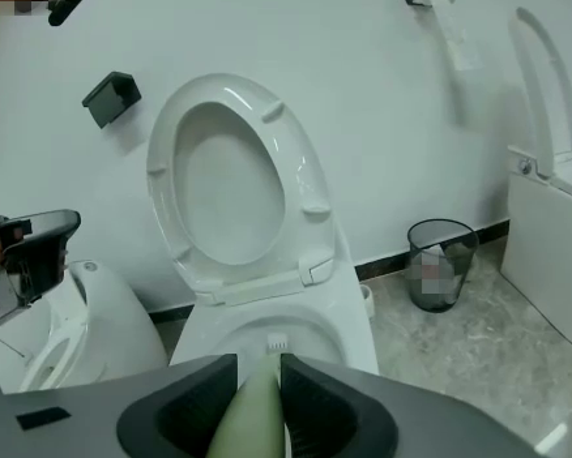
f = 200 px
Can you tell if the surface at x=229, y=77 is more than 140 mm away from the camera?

yes

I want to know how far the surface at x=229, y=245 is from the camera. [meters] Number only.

0.401

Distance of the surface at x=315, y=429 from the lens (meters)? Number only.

0.062

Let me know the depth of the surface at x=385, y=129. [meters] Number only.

0.625

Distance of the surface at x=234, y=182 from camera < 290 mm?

no

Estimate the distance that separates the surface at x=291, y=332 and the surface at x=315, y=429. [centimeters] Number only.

38.5

